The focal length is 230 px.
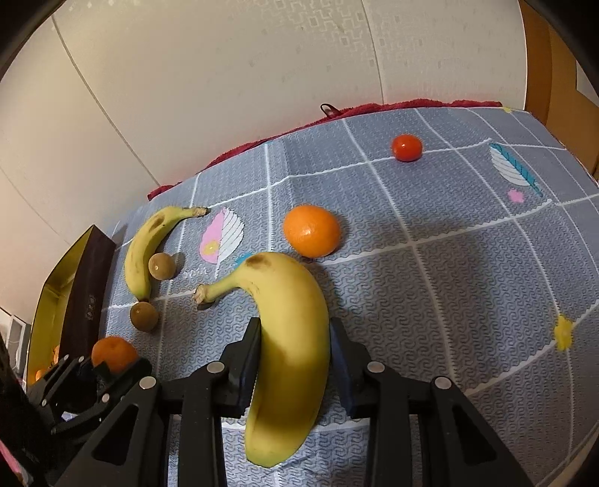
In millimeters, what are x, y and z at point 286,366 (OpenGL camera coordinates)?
(-3, -47, -95)

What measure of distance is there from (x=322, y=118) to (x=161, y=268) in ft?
0.930

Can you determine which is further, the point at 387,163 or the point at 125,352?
the point at 387,163

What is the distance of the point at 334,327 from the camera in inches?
4.17

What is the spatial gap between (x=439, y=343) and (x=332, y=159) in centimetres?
19.6

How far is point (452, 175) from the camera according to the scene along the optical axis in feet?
0.544

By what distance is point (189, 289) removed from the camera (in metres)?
0.184

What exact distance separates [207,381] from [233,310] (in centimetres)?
9.2

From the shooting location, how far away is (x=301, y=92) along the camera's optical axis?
0.820 ft

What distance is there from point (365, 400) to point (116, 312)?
266mm

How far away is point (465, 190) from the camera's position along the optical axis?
0.501ft

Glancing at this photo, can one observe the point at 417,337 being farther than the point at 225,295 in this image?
No

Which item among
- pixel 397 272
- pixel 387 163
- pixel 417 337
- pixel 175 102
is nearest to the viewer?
pixel 417 337

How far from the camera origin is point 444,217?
14.7cm

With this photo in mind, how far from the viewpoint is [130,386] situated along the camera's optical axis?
113 mm

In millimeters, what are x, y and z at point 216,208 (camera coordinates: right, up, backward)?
(-84, 56, -233)

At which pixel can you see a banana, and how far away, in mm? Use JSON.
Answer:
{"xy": [292, 337], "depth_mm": 100}

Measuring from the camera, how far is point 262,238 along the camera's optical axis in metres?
0.190
